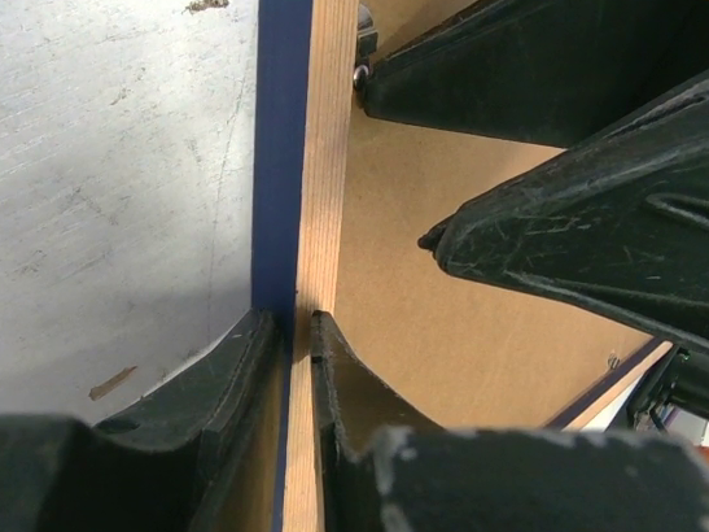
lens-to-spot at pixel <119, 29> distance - 4 inches
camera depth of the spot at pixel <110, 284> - 5 inches
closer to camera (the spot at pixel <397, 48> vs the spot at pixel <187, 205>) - The spot at pixel <187, 205>
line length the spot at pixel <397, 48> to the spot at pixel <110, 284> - 4 inches
